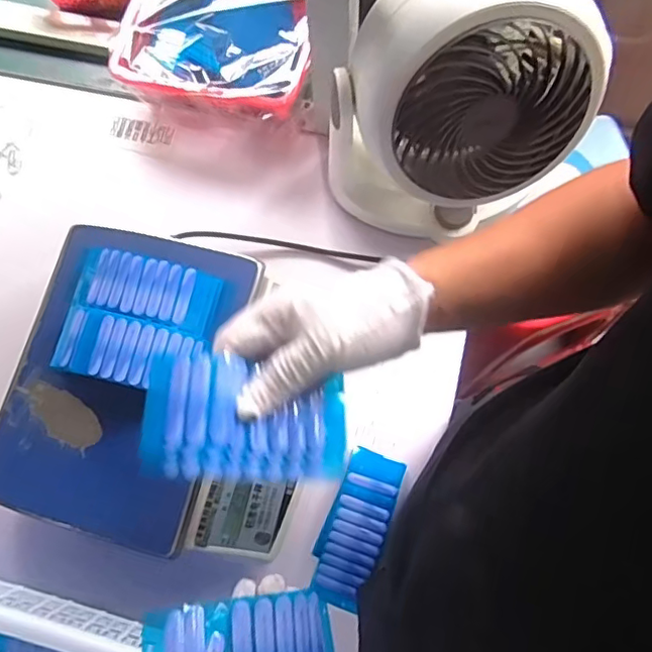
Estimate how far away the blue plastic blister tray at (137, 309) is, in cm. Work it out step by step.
Endpoints: (71, 300), (210, 340)
True size ~ 13.0 cm
Apparent size = sqrt((210 - 71)**2 + (340 - 300)**2) = 145 px
Focal length ~ 580 px
Depth = focal length * true size / apparent size = 580 * 13.0 / 145 = 52.0 cm
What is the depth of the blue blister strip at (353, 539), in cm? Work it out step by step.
Endpoints: (384, 457), (324, 602)
True size ~ 16.0 cm
Apparent size = sqrt((384 - 324)**2 + (602 - 457)**2) = 157 px
Depth = focal length * true size / apparent size = 580 * 16.0 / 157 = 59.1 cm
